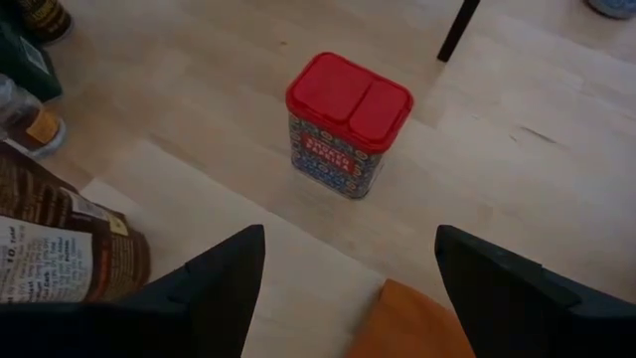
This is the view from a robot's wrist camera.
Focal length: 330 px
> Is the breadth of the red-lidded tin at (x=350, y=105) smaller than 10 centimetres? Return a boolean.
True
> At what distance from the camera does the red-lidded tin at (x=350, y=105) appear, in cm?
18.1 centimetres
